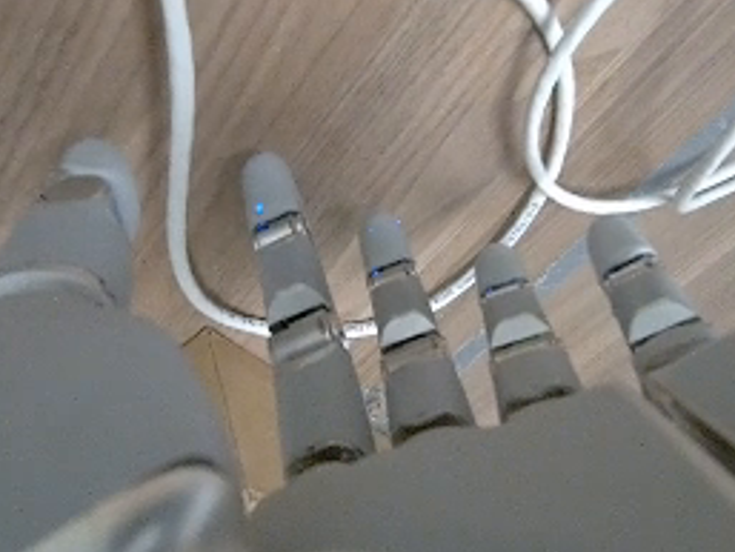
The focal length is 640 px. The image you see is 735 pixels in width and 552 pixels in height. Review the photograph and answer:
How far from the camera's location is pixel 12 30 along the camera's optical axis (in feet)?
0.460

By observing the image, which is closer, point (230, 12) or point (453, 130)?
point (230, 12)

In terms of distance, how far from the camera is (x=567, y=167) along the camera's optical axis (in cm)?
25.4

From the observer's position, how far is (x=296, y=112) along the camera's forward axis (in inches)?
7.39

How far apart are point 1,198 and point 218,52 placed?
0.072 metres

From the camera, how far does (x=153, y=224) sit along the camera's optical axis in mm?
194

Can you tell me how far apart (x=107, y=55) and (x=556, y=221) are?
192mm

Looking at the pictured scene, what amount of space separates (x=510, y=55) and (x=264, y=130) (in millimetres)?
80

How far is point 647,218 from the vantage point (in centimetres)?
30.3

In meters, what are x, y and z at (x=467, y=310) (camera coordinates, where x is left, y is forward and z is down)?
(-0.044, 0.299, 0.014)

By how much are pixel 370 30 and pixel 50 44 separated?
3.33 inches

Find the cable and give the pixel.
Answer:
[170,27]

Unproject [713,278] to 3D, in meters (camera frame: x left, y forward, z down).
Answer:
(-0.186, 0.374, 0.001)

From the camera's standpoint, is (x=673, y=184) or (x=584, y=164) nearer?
(x=584, y=164)

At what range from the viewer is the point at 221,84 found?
0.562 feet

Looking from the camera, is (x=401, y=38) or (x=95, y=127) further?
(x=401, y=38)

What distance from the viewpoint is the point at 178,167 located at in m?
0.158

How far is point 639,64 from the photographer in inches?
9.09
